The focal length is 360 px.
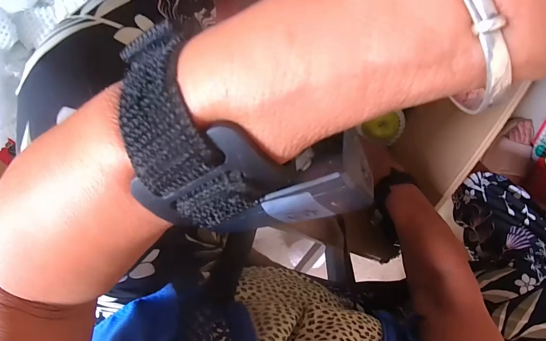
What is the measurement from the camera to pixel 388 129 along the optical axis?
1.892ft

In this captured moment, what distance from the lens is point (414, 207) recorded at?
0.374 m

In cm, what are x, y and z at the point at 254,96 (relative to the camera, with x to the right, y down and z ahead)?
(-0.4, -1.5, 7.1)

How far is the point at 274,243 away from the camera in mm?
785

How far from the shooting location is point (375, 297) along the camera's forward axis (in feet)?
1.249

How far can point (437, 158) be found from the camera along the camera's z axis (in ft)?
1.525

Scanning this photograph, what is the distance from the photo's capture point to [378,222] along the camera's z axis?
0.481m

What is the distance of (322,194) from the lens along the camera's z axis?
122 millimetres

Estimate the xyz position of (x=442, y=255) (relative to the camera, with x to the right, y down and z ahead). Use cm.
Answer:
(16.3, 8.4, 31.0)

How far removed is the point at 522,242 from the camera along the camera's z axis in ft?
1.114

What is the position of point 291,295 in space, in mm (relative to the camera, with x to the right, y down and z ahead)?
(16, 117, 318)

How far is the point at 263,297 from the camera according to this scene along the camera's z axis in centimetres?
30.7
